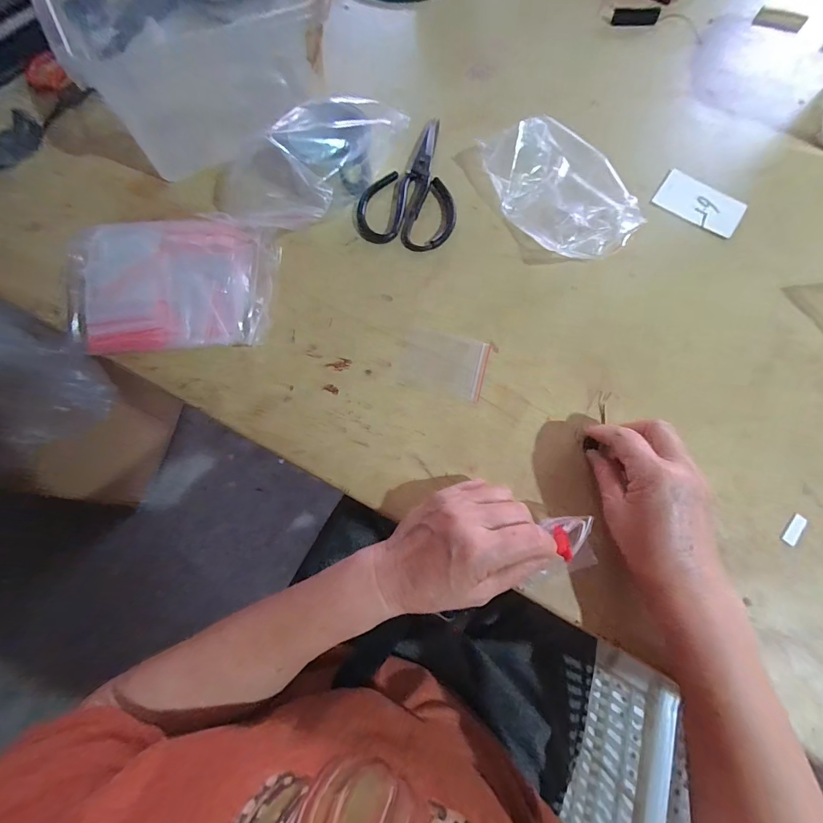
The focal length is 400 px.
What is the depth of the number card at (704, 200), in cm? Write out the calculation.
Opposite edges: (660, 184), (740, 224)
Physical span ≈ 10.2 cm
Span in the image = sqrt((740 - 660)^2 + (224 - 184)^2) = 89 px
Distance from the camera = focal length * physical span / span in the image = 400 * 10.2 / 89 = 45.8 cm
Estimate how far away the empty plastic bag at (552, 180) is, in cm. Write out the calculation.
Opposite edges: (511, 127), (604, 257)
Physical span ≈ 17.3 cm
Span in the image = sqrt((604 - 511)^2 + (257 - 127)^2) = 160 px
Distance from the camera = focal length * physical span / span in the image = 400 * 17.3 / 160 = 43.2 cm
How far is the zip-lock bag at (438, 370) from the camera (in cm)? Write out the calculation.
Opposite edges: (400, 353), (484, 374)
Physical span ≈ 8.3 cm
Span in the image = sqrt((484 - 400)^2 + (374 - 353)^2) = 87 px
Distance from the camera = focal length * physical span / span in the image = 400 * 8.3 / 87 = 38.2 cm
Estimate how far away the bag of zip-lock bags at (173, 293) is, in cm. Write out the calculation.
Opposite edges: (67, 292), (274, 278)
Physical span ≈ 20.2 cm
Span in the image = sqrt((274 - 67)^2 + (292 - 278)^2) = 207 px
Distance from the camera = focal length * physical span / span in the image = 400 * 20.2 / 207 = 39.0 cm
